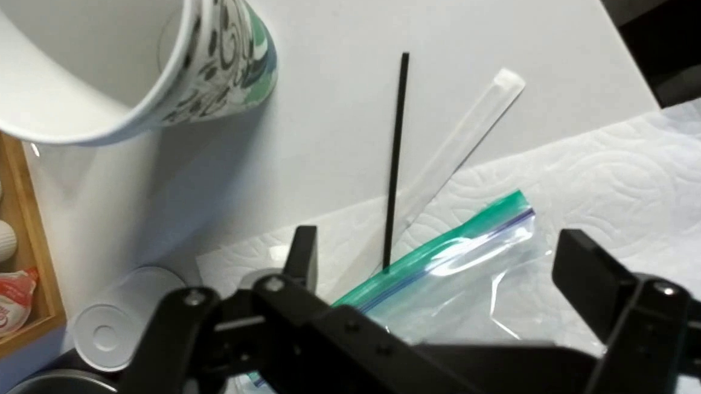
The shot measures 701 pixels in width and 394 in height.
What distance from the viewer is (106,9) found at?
0.639 feet

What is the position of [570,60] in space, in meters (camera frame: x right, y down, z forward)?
(0.111, -0.069, 0.224)

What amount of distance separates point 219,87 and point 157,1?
0.309 ft

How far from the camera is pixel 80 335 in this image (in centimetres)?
23.2

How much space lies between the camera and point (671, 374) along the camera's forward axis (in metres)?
0.079

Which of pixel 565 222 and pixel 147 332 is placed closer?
pixel 147 332

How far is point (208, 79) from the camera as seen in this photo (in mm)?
153

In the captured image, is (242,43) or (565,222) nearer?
(242,43)

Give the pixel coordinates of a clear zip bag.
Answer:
(482, 291)

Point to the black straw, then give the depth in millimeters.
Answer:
(396, 158), 240 millimeters

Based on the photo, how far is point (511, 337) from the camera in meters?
0.242

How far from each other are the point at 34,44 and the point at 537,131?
8.84 inches

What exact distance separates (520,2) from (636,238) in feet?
0.440

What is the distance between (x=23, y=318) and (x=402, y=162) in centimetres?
24.1

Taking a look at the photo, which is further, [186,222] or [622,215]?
[186,222]

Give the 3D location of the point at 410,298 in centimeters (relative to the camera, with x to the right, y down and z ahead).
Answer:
(3.3, 5.6, 24.2)

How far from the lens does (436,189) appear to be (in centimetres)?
24.0

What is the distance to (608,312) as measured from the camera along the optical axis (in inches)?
5.04

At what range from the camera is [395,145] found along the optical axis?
239mm
